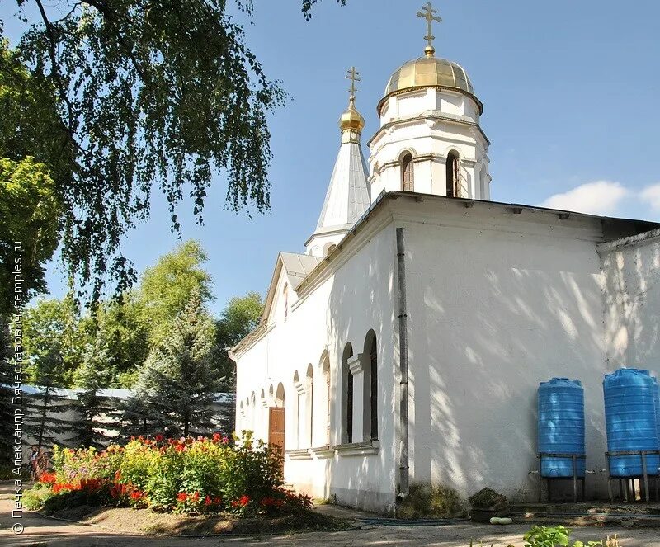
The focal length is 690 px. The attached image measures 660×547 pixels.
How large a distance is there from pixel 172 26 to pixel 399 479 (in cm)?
722

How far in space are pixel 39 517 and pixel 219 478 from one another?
3.86 meters

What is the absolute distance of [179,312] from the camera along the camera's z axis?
41.7m

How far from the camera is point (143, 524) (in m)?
9.54

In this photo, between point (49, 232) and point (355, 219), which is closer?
point (49, 232)

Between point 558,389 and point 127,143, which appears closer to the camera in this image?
point 127,143

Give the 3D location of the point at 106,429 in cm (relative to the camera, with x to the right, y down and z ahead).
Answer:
(-1025, 713, 3175)

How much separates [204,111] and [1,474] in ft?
70.4

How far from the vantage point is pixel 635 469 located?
409 inches

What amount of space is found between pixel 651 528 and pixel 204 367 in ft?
76.2

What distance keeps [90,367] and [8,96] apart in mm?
27801

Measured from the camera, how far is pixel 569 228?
12.7m

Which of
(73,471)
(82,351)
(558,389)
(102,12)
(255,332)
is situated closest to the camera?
(102,12)

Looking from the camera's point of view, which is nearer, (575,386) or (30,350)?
(575,386)

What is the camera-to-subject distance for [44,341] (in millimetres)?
42781

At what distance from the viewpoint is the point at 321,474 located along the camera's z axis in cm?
1513

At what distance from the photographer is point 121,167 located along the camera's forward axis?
8.20m

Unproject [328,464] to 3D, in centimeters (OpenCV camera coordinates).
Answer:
(-3, 402, 1464)

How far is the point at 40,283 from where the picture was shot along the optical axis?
2359 centimetres

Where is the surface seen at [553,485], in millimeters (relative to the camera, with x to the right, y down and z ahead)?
(3687, 3490, 11422)

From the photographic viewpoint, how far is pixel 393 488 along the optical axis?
10.8 m

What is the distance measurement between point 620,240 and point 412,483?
5771mm

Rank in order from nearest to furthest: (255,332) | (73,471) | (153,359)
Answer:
(73,471)
(255,332)
(153,359)
